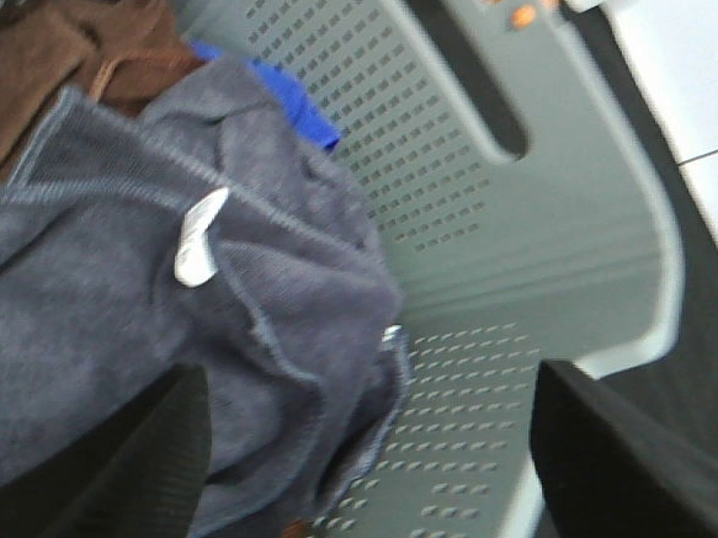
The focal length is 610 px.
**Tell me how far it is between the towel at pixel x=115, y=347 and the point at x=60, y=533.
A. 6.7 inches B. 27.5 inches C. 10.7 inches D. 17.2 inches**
A

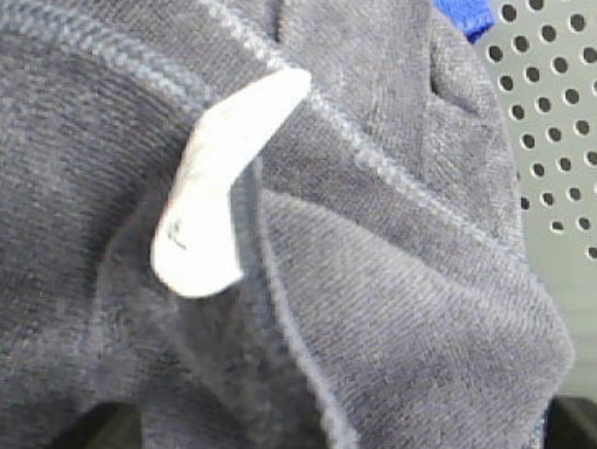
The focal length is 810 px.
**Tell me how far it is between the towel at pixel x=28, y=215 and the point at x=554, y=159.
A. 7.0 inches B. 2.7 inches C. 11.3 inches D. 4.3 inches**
A

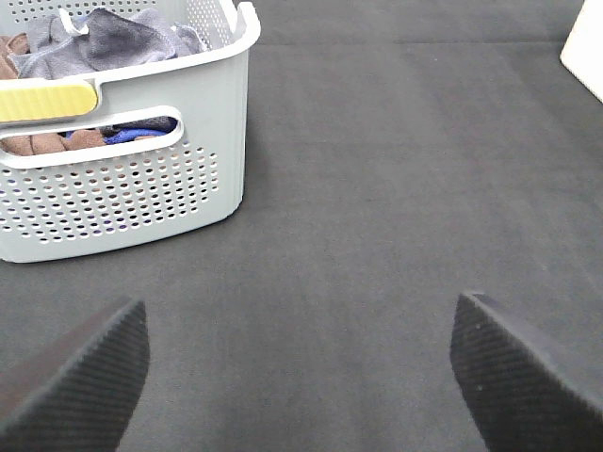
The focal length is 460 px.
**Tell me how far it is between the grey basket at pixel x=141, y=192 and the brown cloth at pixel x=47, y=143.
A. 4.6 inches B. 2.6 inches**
A

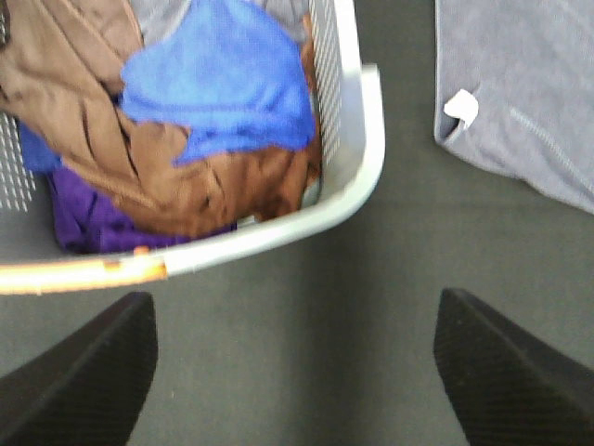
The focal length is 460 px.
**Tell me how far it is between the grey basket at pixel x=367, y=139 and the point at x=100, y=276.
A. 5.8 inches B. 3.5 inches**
A

